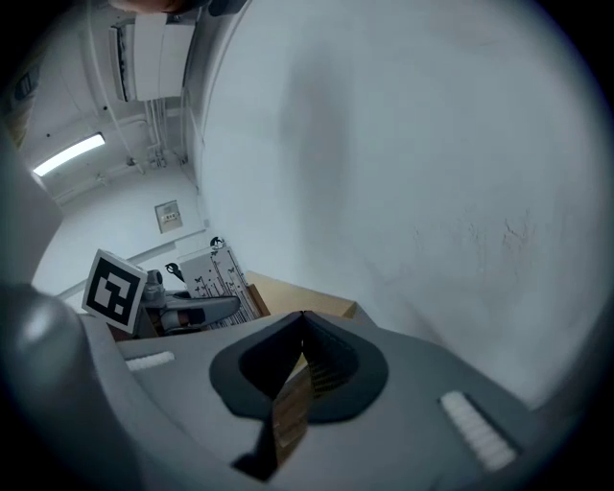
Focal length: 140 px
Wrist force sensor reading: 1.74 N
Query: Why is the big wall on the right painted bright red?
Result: It isn't red; it's a pale whitish grey.
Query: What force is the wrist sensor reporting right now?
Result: The wrist force sensor reads 1.74 N.
Query: Work out how far the point at x=183, y=219 is from the camera's viewpoint. Use cm. A rough figure will do. Just the number.
Result: 232
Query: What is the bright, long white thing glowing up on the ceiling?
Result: A ceiling light.
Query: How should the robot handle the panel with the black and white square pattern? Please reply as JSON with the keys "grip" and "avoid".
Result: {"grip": "hold it gently by its edges", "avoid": "covering, scratching or bending the printed pattern"}
Query: Where along the depth axis is the spot @ x=225, y=279, counting from the camera (cm)? A rough figure will do. Just the number.
Result: 21
